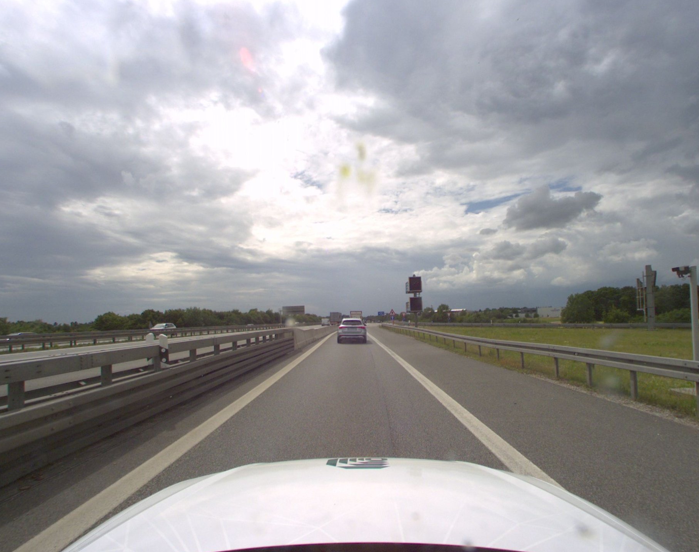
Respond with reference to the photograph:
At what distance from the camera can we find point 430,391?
757 cm

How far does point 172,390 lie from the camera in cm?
627

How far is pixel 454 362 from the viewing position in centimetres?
1258

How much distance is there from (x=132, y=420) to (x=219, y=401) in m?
1.93

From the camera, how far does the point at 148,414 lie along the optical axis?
5635mm

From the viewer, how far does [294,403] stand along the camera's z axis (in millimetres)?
6598

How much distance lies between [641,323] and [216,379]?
53.1m

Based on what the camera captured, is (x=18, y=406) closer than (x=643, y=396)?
Yes

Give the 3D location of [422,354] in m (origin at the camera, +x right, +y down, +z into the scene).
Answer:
(3.16, 3.37, 15.82)

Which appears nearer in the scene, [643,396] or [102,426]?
[102,426]

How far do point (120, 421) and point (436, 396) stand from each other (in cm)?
520

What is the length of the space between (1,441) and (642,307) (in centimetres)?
5483

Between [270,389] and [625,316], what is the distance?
6297 cm

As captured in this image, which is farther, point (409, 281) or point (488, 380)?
point (409, 281)

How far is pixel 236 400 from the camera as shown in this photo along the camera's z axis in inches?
285

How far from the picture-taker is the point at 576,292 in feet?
205

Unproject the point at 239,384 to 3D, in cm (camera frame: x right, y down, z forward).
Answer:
(-263, 257, 873)

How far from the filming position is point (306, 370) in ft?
35.9

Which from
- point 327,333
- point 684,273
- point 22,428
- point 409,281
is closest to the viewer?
point 22,428

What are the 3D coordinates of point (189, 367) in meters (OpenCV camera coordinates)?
(-2.94, 1.68, 6.73)

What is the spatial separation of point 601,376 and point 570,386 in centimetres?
157

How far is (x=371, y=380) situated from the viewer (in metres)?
9.16

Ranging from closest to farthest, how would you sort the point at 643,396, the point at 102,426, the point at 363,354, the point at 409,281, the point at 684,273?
the point at 102,426
the point at 643,396
the point at 684,273
the point at 363,354
the point at 409,281
